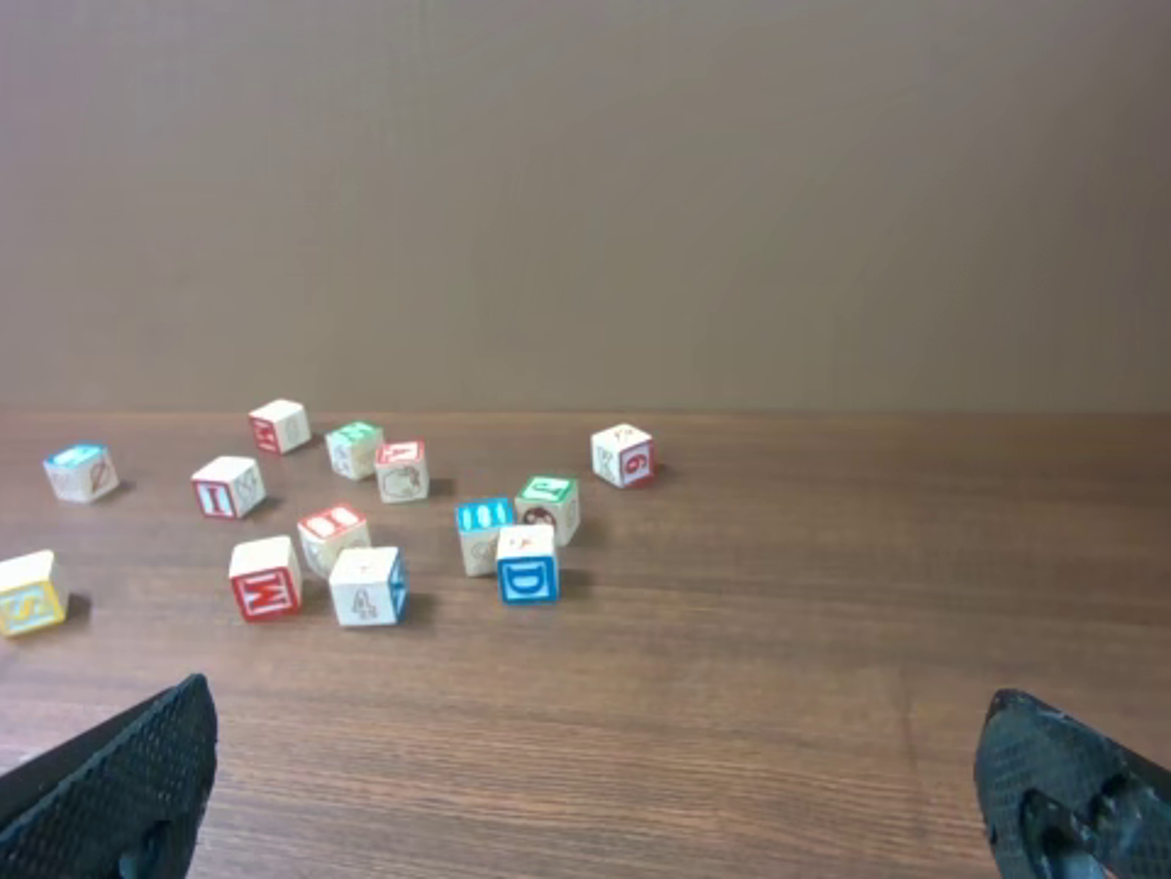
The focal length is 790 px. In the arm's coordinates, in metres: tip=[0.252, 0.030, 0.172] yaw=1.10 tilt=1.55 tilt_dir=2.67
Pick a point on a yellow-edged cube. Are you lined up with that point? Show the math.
Yellow-edged cube: at (28, 596)
Where the gripper would land if it went straight down: below the image
Error right in the image ≈ -0.317 m
Error up in the image ≈ 0.267 m
Image right, in the arm's axes = (cos(yaw), sin(yaw)) = (cos(1.10), sin(1.10)) = (0.454, 0.891)
Image up, in the arm's axes = (-sin(yaw), cos(yaw)) = (-0.891, 0.454)
Move = error right × image right + error up × image up = -0.317 × (0.454, 0.891) + 0.267 × (-0.891, 0.454) = (-0.382, -0.161) m
New position = tip + move = (0.252, 0.030) + (-0.382, -0.161) = (-0.130, -0.131) m
Distance to move = √((-0.382)² + (-0.161)²) = 0.415 m
Lined up (within 0.02 m)? 0.415 ≥ 0.02, so no
